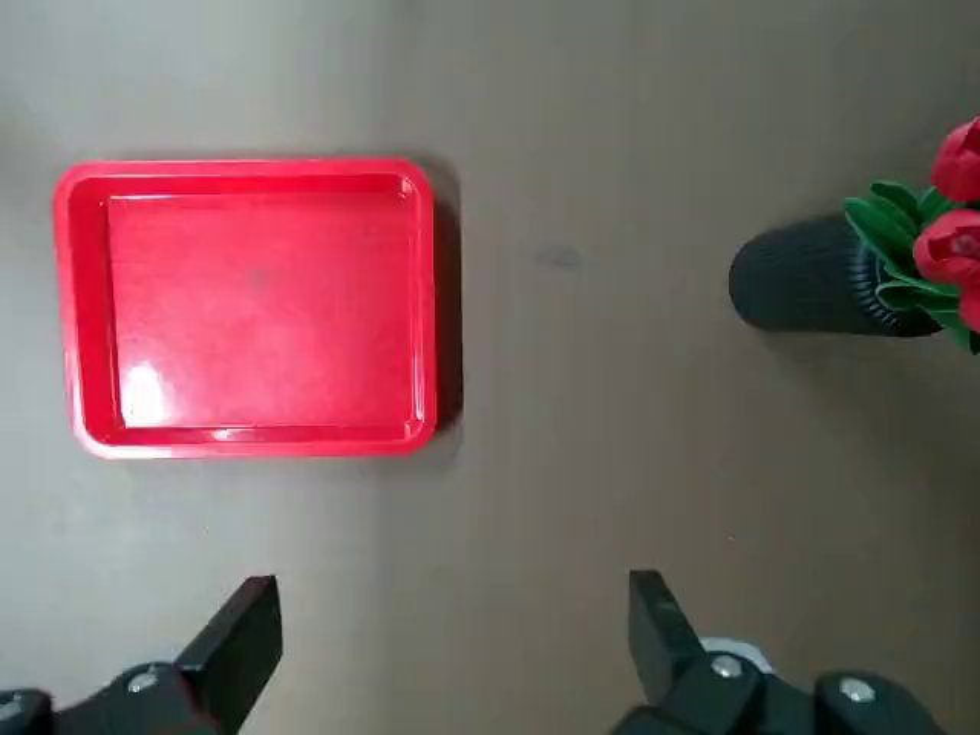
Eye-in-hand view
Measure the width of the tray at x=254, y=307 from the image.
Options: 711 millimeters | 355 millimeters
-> 355 millimeters
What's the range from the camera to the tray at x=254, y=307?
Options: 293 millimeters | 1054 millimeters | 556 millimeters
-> 556 millimeters
